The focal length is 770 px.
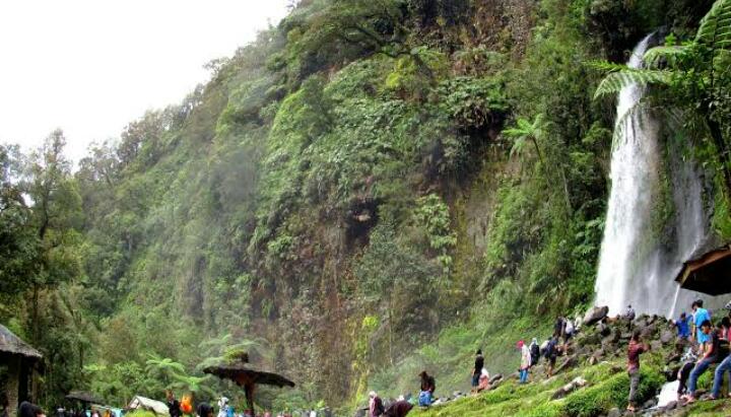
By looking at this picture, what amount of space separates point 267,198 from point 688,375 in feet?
90.6

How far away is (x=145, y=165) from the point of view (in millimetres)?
57125

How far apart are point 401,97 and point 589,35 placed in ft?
37.2

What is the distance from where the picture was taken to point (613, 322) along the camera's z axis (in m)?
15.9

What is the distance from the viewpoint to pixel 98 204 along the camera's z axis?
54094 mm

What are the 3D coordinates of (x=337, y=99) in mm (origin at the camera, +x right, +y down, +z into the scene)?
(-1266, -4927, 34781)

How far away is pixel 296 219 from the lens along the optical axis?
33344mm

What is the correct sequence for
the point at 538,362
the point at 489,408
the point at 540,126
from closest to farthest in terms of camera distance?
the point at 489,408 < the point at 538,362 < the point at 540,126

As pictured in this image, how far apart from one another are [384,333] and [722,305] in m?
13.7

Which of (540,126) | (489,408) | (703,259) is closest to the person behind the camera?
(703,259)

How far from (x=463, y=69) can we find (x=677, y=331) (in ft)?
62.6

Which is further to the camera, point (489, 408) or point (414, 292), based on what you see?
point (414, 292)

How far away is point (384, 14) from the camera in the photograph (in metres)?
31.3

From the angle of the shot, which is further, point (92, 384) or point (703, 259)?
point (92, 384)

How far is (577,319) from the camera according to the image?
18312 mm

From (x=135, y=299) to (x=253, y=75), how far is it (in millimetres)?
15182

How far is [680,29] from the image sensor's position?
19.5 m

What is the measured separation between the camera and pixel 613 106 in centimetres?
2188

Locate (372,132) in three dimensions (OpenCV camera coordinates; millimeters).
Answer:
(269, -3108, 31297)

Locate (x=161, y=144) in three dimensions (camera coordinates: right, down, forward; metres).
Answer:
(-15.31, -4.81, 57.69)

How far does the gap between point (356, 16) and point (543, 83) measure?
29.8ft

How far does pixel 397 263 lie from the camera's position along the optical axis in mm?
27141

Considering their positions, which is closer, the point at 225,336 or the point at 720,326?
the point at 720,326
